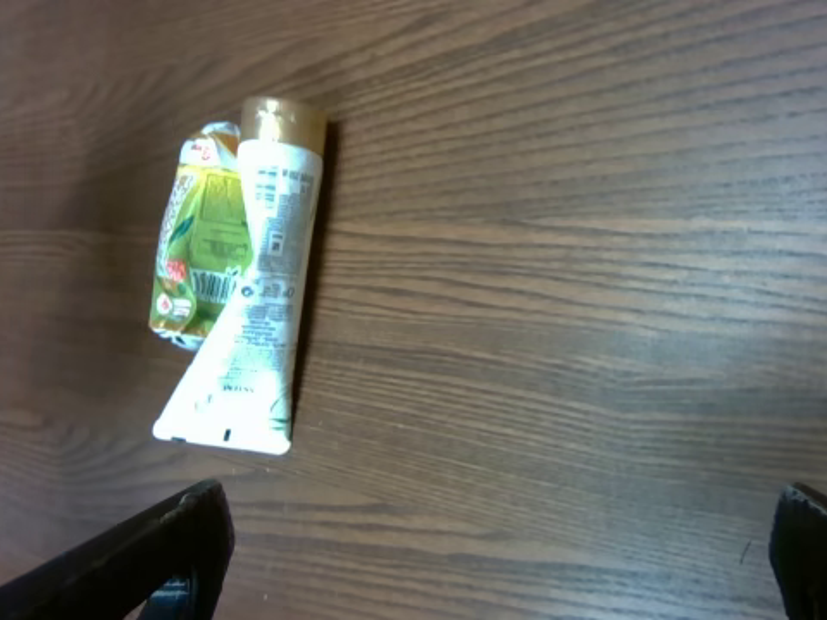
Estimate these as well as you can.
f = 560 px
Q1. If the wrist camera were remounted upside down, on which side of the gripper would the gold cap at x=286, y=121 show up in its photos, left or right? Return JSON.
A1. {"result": "right"}

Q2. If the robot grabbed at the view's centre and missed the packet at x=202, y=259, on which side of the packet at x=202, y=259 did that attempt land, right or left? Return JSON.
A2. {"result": "right"}

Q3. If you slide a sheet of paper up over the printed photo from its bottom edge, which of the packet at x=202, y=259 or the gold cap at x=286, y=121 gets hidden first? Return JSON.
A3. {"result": "the packet"}

